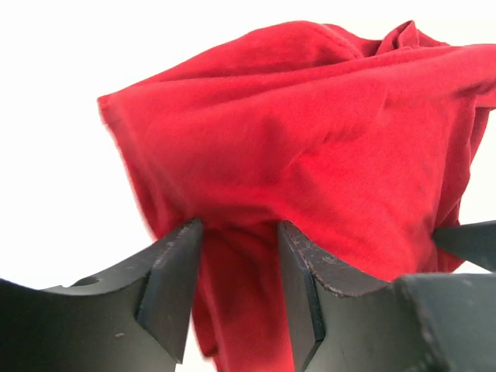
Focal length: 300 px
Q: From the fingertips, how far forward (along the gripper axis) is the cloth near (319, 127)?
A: 3.4 centimeters.
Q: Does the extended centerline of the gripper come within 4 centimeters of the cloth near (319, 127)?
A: No.
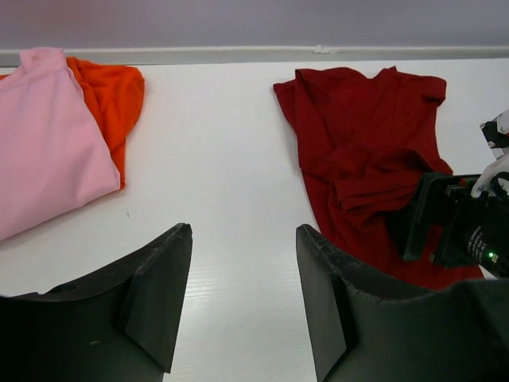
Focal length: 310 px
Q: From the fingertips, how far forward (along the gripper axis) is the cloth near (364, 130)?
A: 28.3 centimeters.
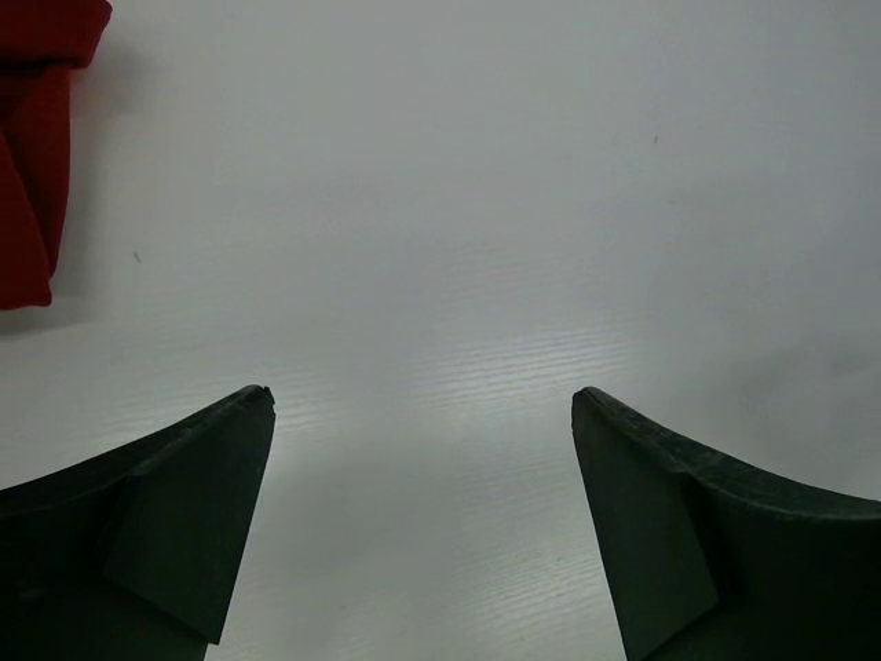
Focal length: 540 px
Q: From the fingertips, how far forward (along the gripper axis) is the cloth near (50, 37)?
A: 20.1 centimeters.
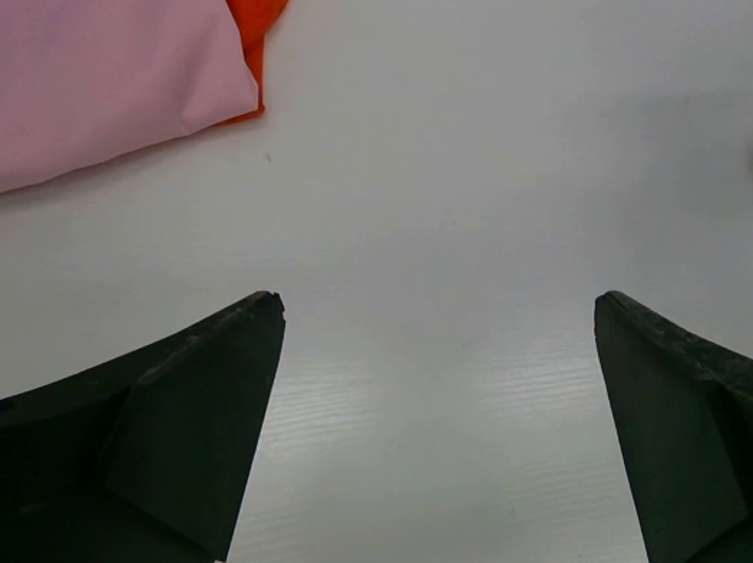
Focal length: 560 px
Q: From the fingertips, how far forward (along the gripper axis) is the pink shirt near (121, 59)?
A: 23.9 centimeters.
